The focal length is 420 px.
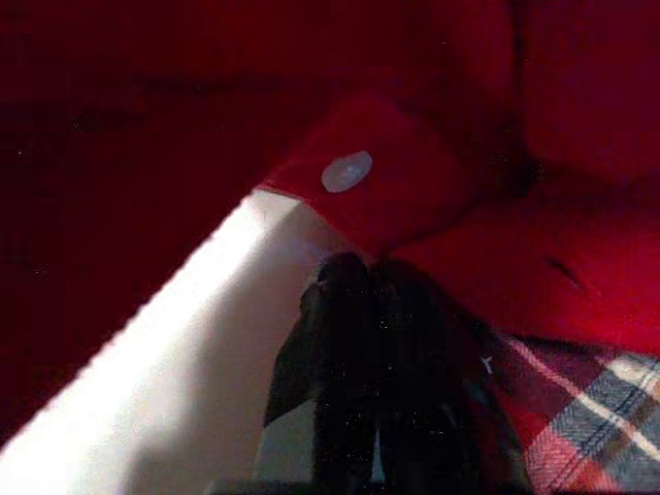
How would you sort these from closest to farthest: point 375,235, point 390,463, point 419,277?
point 390,463, point 419,277, point 375,235

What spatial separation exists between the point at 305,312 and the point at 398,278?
0.019m

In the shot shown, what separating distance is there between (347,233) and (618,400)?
7.0 centimetres

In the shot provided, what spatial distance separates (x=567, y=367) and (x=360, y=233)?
0.183 feet

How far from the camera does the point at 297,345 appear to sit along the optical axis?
67 millimetres

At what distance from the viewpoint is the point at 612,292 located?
0.075m

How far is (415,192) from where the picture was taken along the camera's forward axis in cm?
10.0

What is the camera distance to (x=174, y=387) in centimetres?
10.9

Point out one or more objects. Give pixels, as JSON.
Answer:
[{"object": "white button", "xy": [348, 171]}]

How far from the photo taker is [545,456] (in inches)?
3.16

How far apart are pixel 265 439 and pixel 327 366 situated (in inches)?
0.52

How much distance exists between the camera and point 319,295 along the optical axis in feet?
0.241

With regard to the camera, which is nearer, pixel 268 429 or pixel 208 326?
pixel 268 429

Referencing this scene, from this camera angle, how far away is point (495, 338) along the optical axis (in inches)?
3.59

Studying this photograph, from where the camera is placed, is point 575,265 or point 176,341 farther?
point 176,341

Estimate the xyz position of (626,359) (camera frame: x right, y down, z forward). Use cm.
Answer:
(6.2, 2.3, 8.6)

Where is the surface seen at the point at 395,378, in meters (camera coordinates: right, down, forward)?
(0.010, 0.020, 0.064)

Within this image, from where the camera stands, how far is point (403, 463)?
0.187ft
